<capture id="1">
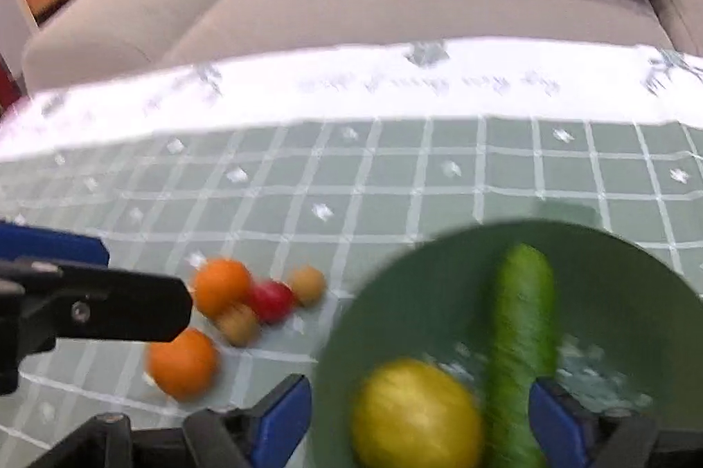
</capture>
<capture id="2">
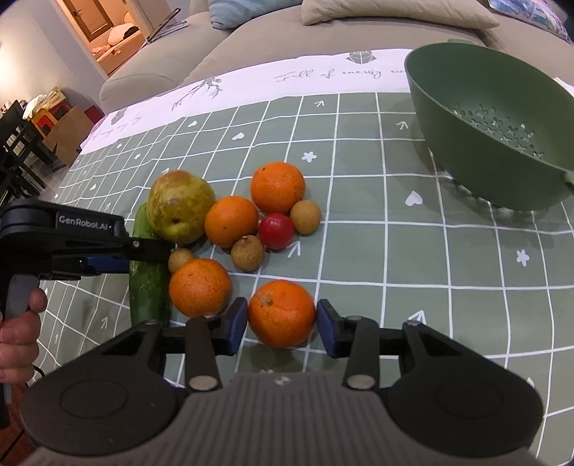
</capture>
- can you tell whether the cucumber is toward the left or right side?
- left
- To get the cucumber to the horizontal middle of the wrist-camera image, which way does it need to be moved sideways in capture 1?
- left
